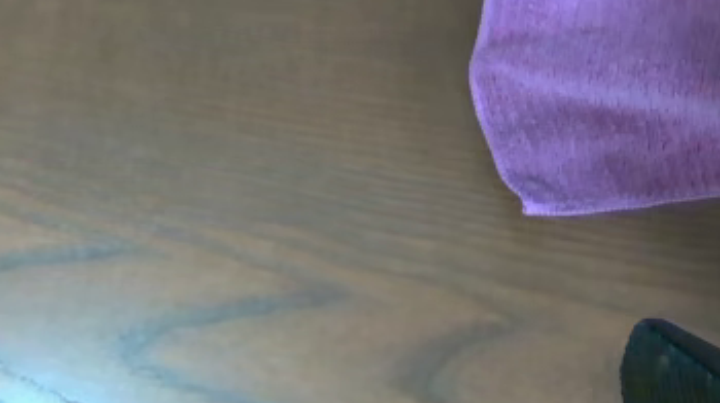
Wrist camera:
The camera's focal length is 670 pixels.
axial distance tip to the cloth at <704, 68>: 20.3 cm
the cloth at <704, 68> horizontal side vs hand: Right
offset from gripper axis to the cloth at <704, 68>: Right by 17.9 cm, down by 2.4 cm
